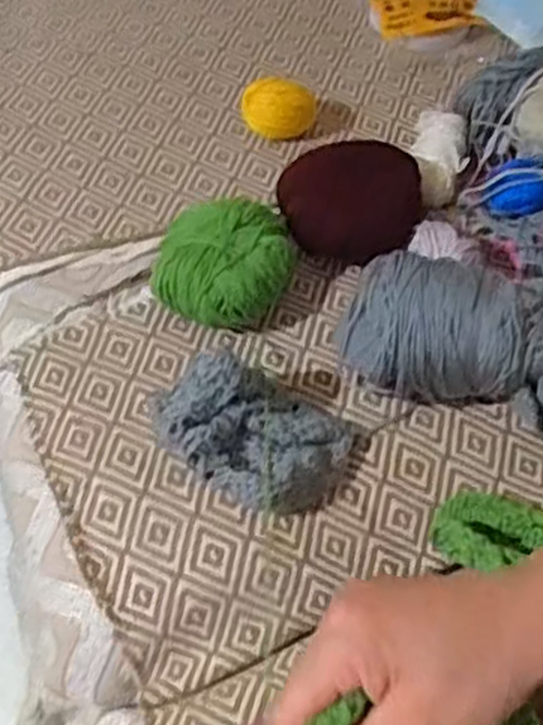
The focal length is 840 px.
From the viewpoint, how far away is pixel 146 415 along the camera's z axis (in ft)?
1.78

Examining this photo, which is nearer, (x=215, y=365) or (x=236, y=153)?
(x=215, y=365)

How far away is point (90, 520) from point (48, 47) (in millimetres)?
451

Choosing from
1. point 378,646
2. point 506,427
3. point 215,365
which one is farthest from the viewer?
point 506,427

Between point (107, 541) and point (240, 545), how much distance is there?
0.255 ft

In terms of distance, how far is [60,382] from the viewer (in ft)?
1.83

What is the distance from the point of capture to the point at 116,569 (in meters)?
0.50

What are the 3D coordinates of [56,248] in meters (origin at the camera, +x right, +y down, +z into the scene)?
(-0.157, -0.084, 0.617)

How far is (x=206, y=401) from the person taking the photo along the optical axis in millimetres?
502

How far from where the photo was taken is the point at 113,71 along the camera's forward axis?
72.6 centimetres

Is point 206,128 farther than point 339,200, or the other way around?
point 206,128

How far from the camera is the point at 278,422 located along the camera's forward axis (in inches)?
20.35

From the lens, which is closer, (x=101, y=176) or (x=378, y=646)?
(x=378, y=646)

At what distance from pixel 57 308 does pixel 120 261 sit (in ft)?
0.19

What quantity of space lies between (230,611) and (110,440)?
0.416ft

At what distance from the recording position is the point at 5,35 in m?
0.76

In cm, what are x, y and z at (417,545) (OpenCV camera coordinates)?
(8.9, 11.0, 52.2)

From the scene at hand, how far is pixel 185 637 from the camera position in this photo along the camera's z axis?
0.50 m

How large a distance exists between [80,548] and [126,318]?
0.16m

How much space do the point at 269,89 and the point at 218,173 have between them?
8.1 centimetres

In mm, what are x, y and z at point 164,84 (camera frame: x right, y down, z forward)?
(-95, -246, 733)

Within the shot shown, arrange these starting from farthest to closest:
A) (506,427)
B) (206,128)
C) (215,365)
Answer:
(206,128) → (506,427) → (215,365)

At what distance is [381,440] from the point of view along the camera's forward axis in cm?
53.9
